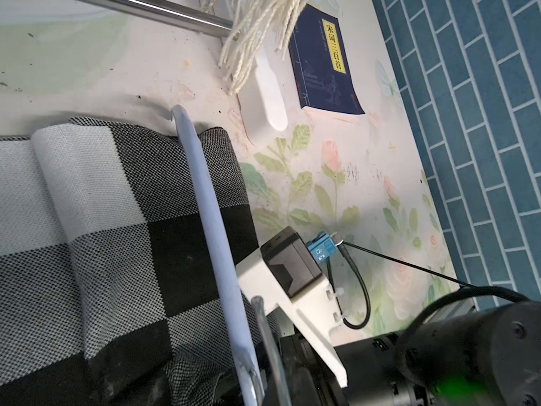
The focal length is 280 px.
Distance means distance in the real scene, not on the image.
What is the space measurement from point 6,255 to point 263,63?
0.279m

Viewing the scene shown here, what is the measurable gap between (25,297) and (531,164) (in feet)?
2.481

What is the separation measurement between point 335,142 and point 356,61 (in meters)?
0.215

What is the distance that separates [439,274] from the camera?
52.3 centimetres

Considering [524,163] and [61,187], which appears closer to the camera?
[61,187]

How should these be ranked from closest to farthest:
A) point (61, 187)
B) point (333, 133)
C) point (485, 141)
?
point (61, 187) → point (333, 133) → point (485, 141)

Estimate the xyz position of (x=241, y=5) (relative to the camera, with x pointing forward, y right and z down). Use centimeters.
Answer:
(29.3, -2.8, -18.6)

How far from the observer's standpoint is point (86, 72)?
258mm

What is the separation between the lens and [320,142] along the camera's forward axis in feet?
1.383

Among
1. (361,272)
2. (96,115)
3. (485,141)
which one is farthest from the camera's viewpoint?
(485,141)

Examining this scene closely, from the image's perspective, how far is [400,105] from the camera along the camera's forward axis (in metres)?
0.634

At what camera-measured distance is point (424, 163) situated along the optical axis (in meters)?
0.666

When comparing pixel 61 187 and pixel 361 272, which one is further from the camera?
pixel 361 272

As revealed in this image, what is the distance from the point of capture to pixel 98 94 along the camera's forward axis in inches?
10.17

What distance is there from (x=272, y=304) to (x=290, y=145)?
0.803ft

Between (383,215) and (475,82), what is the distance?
0.365 meters

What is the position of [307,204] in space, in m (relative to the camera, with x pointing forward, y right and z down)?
(0.371, 0.051, 0.004)

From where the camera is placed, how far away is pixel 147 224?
23.7 centimetres

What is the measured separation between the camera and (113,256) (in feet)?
0.709

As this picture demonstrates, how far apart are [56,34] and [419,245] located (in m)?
0.590

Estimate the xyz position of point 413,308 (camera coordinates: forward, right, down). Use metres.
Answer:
(0.461, 0.251, 0.173)

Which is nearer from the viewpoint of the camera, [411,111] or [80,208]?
[80,208]

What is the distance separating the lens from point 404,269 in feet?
1.555
